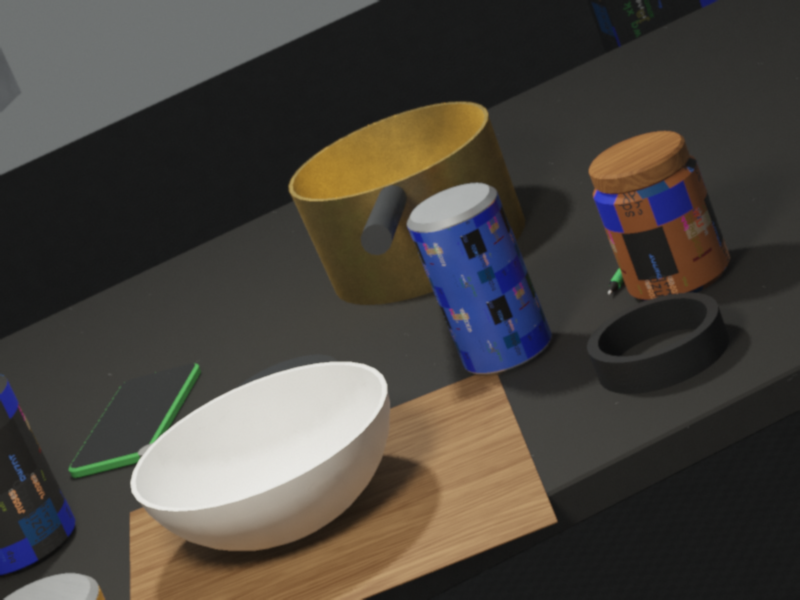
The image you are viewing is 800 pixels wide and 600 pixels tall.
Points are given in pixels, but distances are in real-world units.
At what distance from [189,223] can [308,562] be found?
362.3 cm

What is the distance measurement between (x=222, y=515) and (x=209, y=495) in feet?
0.42

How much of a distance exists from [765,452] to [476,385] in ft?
5.33

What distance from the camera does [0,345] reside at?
2.06 meters

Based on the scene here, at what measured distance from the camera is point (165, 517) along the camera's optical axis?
4.765ft

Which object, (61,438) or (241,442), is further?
(61,438)

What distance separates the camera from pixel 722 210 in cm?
172.0

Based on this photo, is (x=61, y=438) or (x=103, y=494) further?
(x=61, y=438)

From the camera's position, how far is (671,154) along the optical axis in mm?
1571

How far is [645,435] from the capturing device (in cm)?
143.8

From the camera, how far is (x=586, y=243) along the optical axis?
1.76 meters

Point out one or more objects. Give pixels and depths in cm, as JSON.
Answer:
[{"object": "jar", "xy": [658, 216], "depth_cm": 157.5}, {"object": "pot", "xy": [383, 165], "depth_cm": 191.9}]

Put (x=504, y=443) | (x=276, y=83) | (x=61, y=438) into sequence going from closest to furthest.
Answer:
(x=504, y=443) → (x=61, y=438) → (x=276, y=83)

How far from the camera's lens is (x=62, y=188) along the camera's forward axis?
5669 mm

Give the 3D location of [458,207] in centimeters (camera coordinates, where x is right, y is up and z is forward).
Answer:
(4.0, 6.3, 156.7)

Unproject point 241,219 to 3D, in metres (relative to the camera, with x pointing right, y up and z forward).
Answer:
(-0.340, 0.173, 4.926)

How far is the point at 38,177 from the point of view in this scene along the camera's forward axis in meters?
5.84

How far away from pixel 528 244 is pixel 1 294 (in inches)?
134.51
